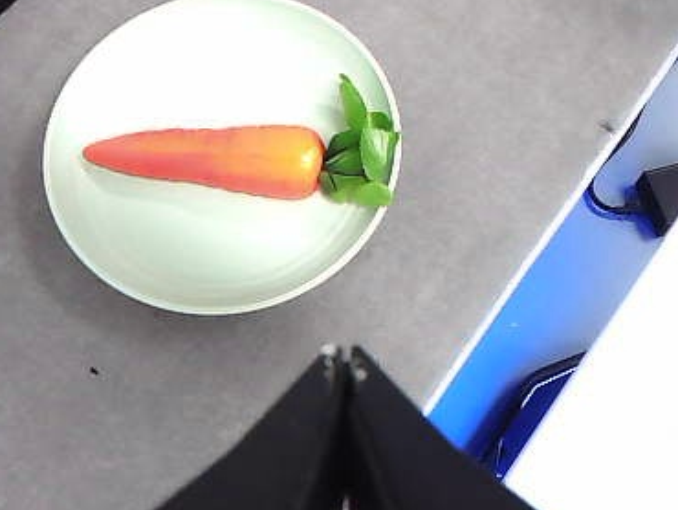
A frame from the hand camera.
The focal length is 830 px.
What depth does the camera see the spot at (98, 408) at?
446 millimetres.
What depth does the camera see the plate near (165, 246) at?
472 millimetres.
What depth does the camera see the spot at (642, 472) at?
423 millimetres.
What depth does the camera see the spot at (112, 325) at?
461 millimetres.
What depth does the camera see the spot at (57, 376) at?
452 millimetres.
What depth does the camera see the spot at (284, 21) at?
492 millimetres.
